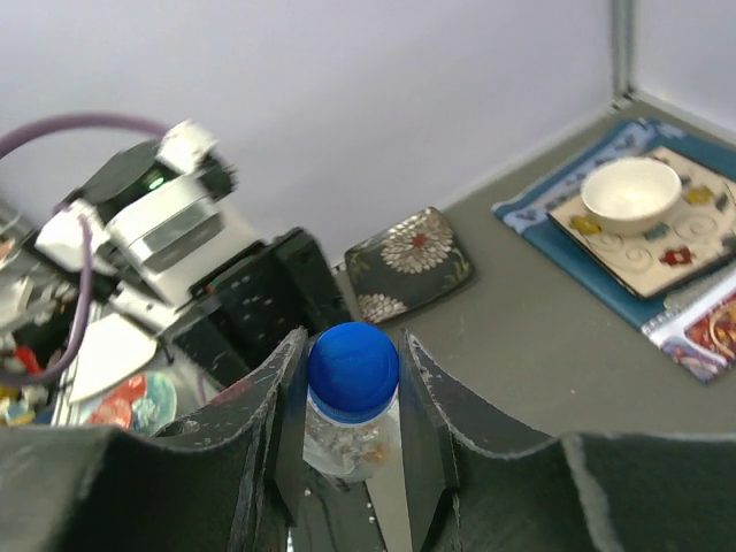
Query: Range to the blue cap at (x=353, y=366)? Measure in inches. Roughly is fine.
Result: 6
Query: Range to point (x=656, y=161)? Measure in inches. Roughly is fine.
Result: 24
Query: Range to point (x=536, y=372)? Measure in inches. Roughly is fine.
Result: 23
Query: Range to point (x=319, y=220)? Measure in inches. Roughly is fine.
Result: 34
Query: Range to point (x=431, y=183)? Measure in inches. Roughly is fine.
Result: 34
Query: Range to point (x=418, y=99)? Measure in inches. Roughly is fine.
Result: 30
